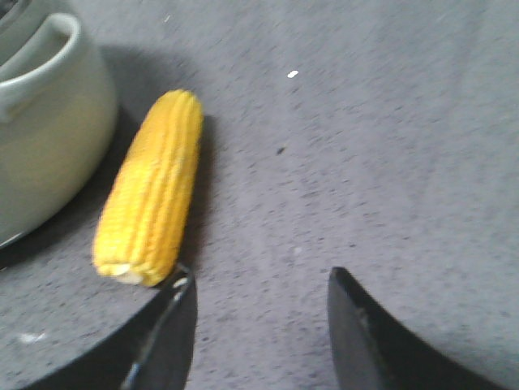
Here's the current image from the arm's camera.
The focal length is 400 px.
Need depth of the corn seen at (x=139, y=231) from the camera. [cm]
roughly 22.9 centimetres
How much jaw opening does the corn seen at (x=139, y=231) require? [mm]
roughly 48 millimetres
